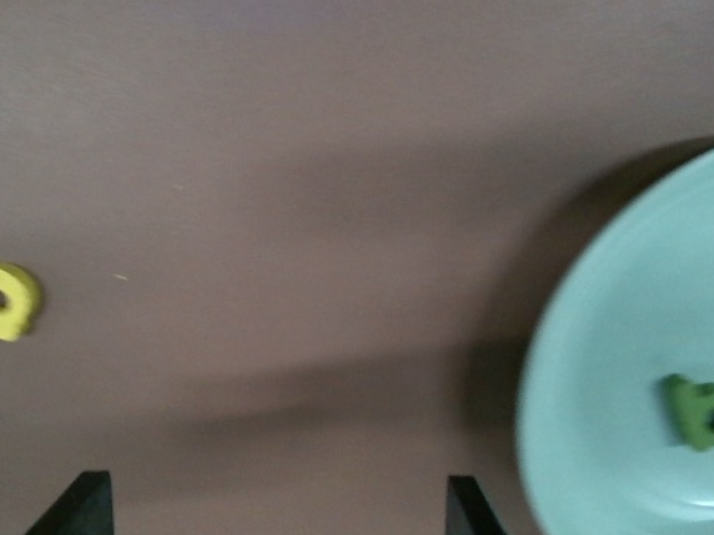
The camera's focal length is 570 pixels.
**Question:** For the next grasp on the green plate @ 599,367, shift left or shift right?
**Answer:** right

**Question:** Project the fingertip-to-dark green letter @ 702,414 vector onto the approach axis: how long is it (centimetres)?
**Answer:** 5.4

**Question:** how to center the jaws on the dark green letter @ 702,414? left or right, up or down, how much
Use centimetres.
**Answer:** 15.8 to the right / 0.2 up

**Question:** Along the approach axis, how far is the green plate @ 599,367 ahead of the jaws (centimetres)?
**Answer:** 5.3

